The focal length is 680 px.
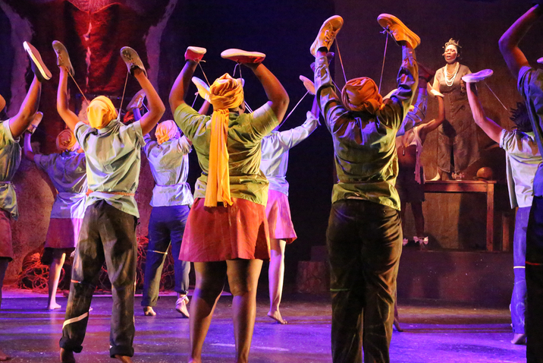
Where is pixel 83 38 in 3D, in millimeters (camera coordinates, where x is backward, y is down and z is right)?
(-8107, -1720, -2268)

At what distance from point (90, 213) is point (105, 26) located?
4825 mm

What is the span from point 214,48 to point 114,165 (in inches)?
189

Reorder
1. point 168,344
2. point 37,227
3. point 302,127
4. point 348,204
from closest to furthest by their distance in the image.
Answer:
point 348,204 → point 168,344 → point 302,127 → point 37,227

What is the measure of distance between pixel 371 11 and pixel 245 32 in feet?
5.36

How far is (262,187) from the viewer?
3.82 metres

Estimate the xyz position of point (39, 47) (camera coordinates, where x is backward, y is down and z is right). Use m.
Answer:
(-8.04, -1.60, -2.77)

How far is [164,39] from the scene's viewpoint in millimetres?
8327

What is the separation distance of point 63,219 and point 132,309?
277cm

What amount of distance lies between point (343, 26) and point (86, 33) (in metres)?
3.18

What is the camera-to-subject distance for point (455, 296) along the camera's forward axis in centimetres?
753

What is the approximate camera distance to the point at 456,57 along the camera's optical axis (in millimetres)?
8651

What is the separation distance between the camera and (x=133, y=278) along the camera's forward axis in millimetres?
3901

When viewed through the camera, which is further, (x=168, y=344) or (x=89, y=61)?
(x=89, y=61)

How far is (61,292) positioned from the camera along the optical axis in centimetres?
781

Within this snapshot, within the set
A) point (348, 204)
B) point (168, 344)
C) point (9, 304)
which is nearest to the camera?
point (348, 204)

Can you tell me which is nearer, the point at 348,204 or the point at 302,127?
the point at 348,204

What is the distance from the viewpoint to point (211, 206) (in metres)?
3.66

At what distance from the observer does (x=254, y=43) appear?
8621 millimetres

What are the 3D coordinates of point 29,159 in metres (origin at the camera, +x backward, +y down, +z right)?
(-6.58, -0.22, -2.36)

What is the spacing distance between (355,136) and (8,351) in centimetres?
259

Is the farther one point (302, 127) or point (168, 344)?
point (302, 127)

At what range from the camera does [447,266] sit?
762 centimetres
